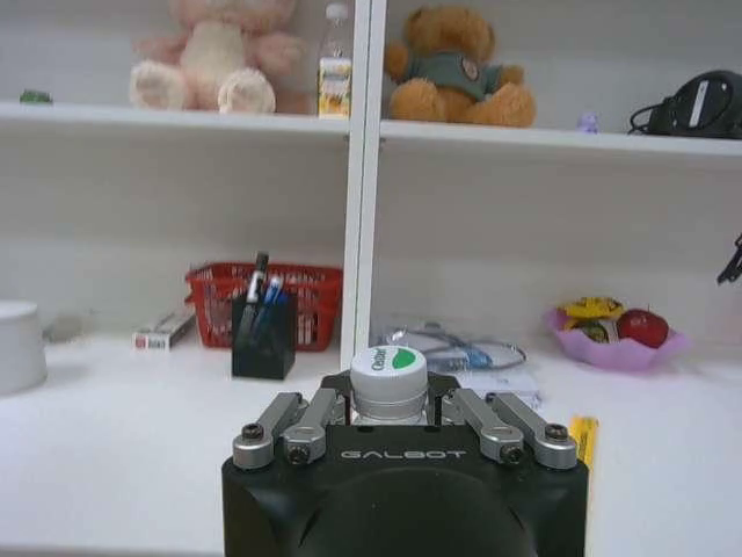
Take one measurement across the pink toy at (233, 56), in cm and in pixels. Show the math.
Actual span ≈ 23.1 cm
Endpoints: (144, 56), (300, 56)
Span in pixels = 300 − 144 = 156 px
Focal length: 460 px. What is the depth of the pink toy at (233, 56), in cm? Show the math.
Depth = focal length × actual span ÷ span in pixels = 460 × 23.1 ÷ 156 = 68.1 cm
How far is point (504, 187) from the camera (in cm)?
83.4
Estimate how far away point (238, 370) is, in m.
0.611
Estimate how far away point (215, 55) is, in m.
0.658
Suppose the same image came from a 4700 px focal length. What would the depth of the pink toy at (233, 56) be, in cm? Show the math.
Depth = focal length × actual span ÷ span in pixels = 4700 × 23.1 ÷ 156 = 696.0 cm
